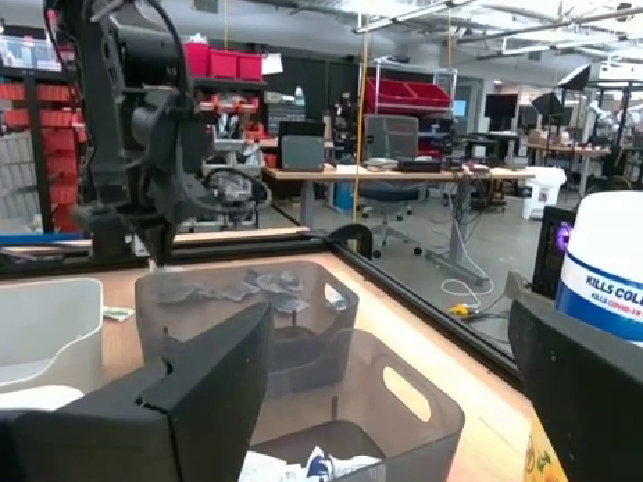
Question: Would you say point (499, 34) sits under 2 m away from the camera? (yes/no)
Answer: no

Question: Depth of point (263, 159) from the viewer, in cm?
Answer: I'd estimate 236.3 cm.

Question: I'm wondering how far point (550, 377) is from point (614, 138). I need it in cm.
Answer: The distance is about 512.8 cm.

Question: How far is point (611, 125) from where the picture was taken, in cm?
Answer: 426.1 cm, roughly.

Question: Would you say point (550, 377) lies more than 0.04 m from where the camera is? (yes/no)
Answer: yes

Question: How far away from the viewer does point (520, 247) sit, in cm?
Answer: Estimated at 347.8 cm.

